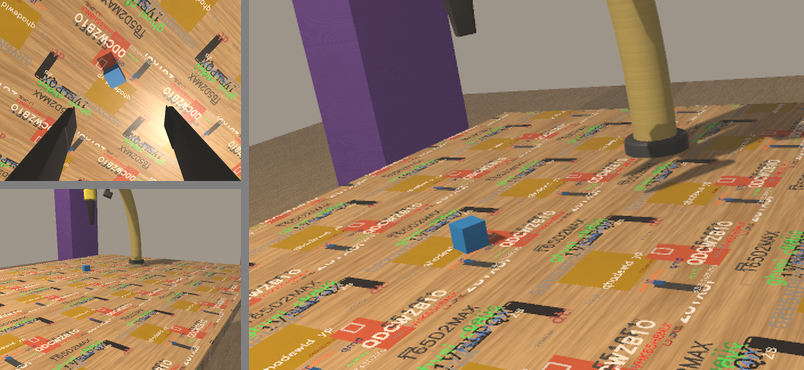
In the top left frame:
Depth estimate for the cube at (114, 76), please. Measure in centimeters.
32.7 centimeters
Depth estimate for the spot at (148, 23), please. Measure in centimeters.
32.6 centimeters
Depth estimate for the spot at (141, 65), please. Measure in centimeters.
35.2 centimeters
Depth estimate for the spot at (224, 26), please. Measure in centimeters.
33.6 centimeters
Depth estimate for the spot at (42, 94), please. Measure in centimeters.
35.9 centimeters
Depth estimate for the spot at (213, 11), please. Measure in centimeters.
32.6 centimeters
